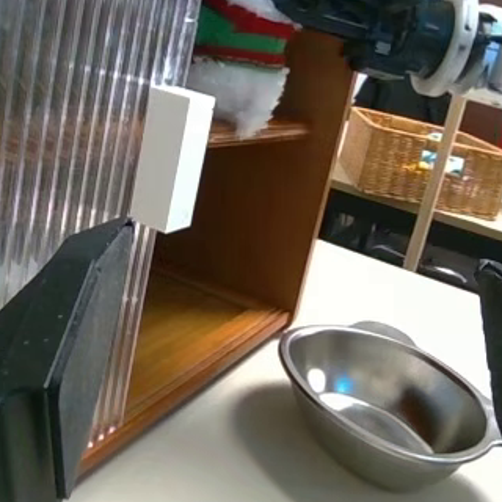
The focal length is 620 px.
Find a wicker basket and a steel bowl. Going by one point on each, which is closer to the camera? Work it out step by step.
Wicker basket: at (388, 152), depth ≈ 112.5 cm
Steel bowl: at (388, 408), depth ≈ 44.0 cm
Comparison: 44.0 < 112.5
Answer: steel bowl
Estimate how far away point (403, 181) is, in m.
1.136
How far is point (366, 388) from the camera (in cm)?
44.8
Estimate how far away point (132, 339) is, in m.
0.314
